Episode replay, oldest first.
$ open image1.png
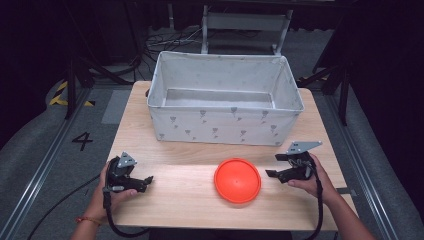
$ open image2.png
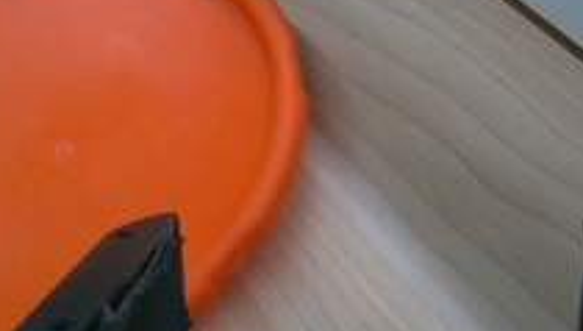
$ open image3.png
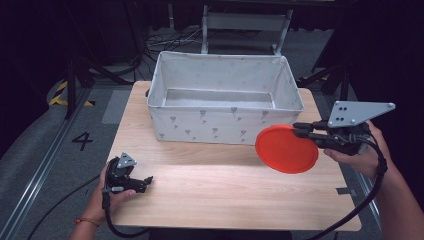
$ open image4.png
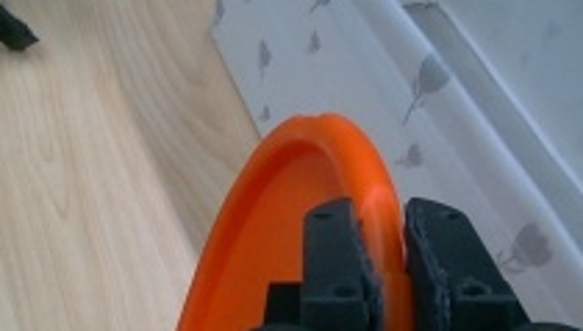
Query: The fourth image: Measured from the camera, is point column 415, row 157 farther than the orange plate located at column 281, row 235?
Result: Yes.
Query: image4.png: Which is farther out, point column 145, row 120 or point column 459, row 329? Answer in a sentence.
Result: Point column 145, row 120 is farther.
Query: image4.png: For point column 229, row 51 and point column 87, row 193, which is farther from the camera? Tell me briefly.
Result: Point column 229, row 51, by depth.
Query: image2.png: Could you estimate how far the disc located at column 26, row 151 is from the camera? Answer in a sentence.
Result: It's roughly 0.189 m from the lens.
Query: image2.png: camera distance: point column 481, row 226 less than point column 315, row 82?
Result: Yes.
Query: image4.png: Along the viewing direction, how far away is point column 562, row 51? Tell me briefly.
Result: Close to 0.539 m.
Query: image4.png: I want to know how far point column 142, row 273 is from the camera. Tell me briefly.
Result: 0.398 m from the camera.
